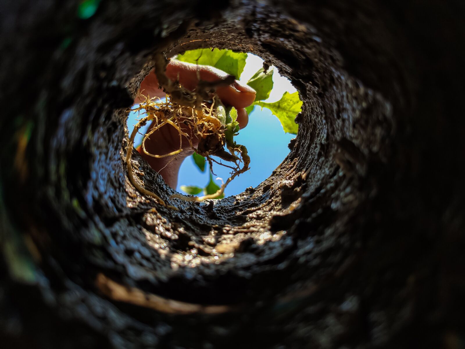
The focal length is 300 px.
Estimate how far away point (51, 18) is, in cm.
9.4
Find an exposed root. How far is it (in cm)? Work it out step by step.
Location: (197, 126)
Edge pixels: (155, 58), (230, 180)
Apparent span = sqrt((230 - 155)^2 + (180 - 58)^2) = 143 px
True span ≈ 11.2 cm
Distance from the camera = focal length * true span / apparent span = 300 * 11.2 / 143 = 23.5 cm
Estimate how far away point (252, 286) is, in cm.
12.6
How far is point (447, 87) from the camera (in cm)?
10.0
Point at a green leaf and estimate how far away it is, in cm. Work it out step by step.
Location: (217, 59)
Edge pixels: (178, 55), (245, 64)
Apparent span = sqrt((245 - 178)^2 + (64 - 55)^2) = 68 px
True span ≈ 7.2 cm
Distance from the camera = focal length * true span / apparent span = 300 * 7.2 / 68 = 31.8 cm
